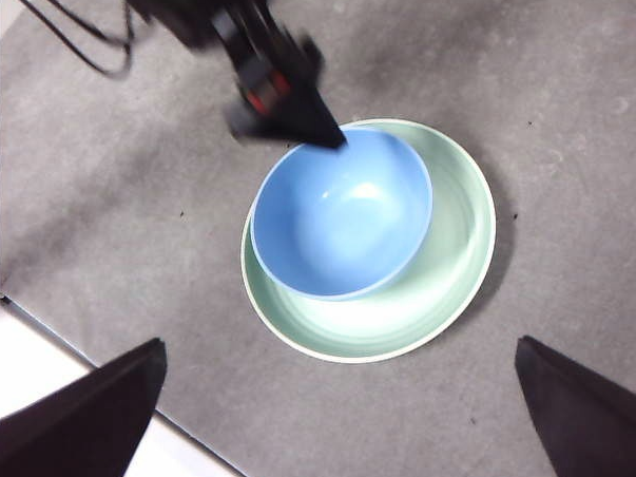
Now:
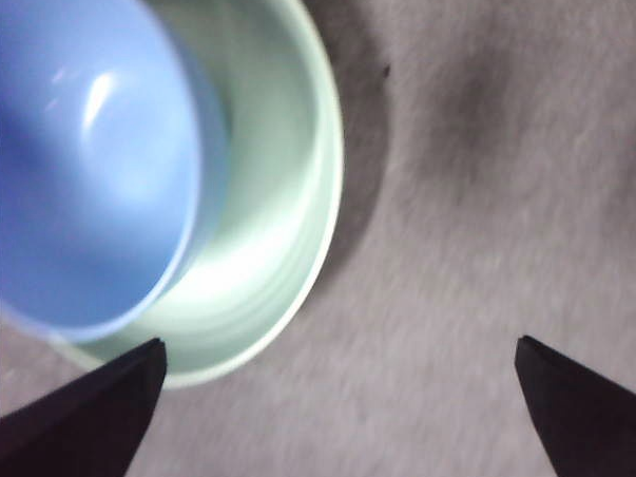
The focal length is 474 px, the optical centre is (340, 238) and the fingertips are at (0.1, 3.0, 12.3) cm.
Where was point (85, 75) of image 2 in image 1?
[355, 182]
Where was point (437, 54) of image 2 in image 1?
[546, 213]
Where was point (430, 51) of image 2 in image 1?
[542, 211]
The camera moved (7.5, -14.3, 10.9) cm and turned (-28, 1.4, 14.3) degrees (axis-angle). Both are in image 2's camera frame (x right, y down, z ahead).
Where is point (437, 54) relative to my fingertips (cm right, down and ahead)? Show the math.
Match in image 1: (546, 213)
Lens distortion: small
Without the rotation = (546, 213) rotated by (28, -1.4, -14.3) degrees = (524, -106)
Shift in y = -106 - 54 = -160 px
Pixels from centre = -106 - 238 = -344 px
Depth = (focal length * move down - pixels from centre * move ahead) / shift = (474 * (-14.3) - (-344) * 10.9) / (-160) = (-6778.2 - (-3749.6)) / (-160) = -3028.6 / (-160) = 18.9 cm
Right of the camera = (x - centre x) * depth / focal length = (437 - 340) * 18.9 / 474 = 3.9 cm
Down from the camera = (y - centre y) * depth / focal length = (54 - 238) * 18.9 / 474 = -7.3 cm
From the fingertips = (right, down, depth) - fingertips = (3.9, -7.3, 18.9) - (0.1, 3.0, 12.3) = (3.8, -10.3, 6.6) cm
Would closing now pinch that exact spot? no
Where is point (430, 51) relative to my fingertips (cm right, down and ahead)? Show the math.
Match in image 1: (542, 211)
Lens distortion: small
Without the rotation = (542, 211) rotated by (28, -1.4, -14.3) degrees = (519, -108)
Shift in y = -108 - 51 = -159 px
Pixels from centre = -108 - 238 = -346 px
Depth = (focal length * move down - pixels from centre * move ahead) / shift = (474 * (-14.3) - (-346) * 10.9) / (-159) = (-6778.2 - (-3771.4)) / (-159) = -3006.8 / (-159) = 18.9 cm
Right of the camera = (x - centre x) * depth / focal length = (430 - 340) * 18.9 / 474 = 3.6 cm
Down from the camera = (y - centre y) * depth / focal length = (51 - 238) * 18.9 / 474 = -7.5 cm
From the fingertips = (right, down, depth) - fingertips = (3.6, -7.5, 18.9) - (0.1, 3.0, 12.3) = (3.5, -10.5, 6.6) cm
Would closing now pinch that exact spot? no
